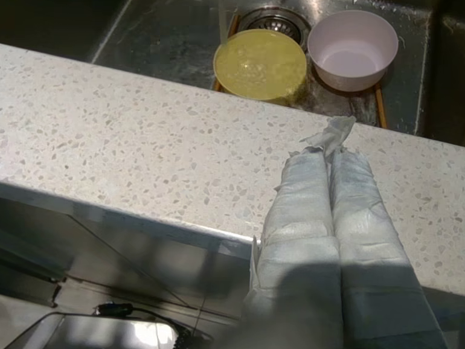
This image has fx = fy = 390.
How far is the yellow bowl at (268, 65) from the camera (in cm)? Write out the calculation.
True size: about 12.2 cm
Edges: (214, 56), (305, 72)
Size in pixels = sqrt((305 - 214)^2 + (72 - 56)^2) = 92 px
Distance from the camera = focal length * true size / size in pixels = 390 * 12.2 / 92 = 51.7 cm
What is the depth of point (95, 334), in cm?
76.9
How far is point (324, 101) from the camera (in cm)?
53.2
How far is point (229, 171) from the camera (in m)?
0.25
